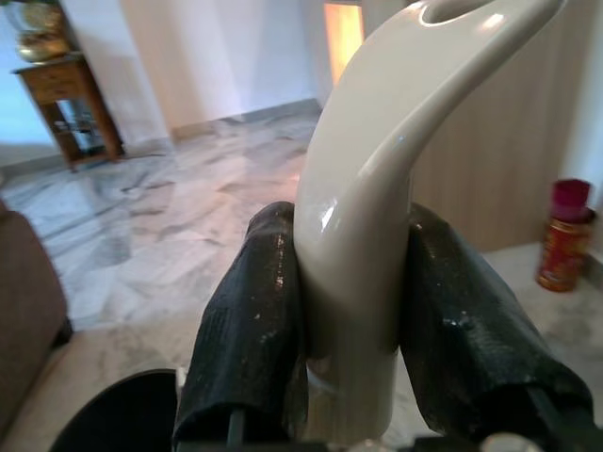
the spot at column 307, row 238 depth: 7 cm
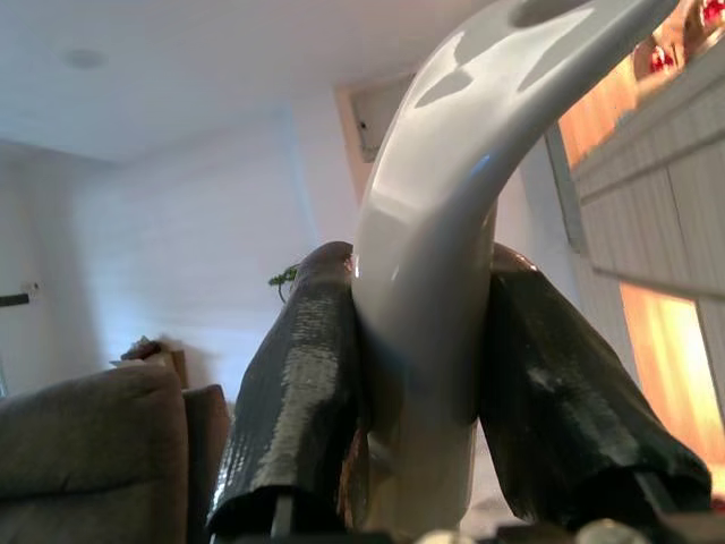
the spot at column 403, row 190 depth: 6 cm
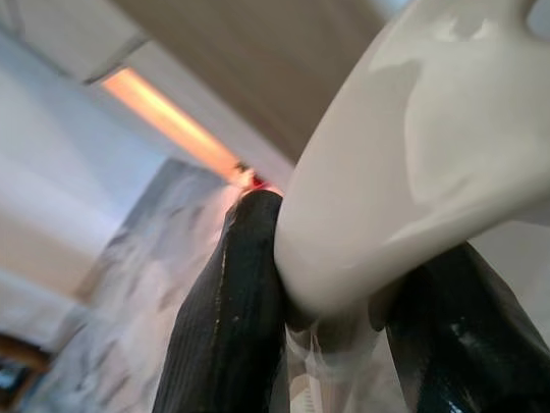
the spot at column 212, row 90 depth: 86 cm
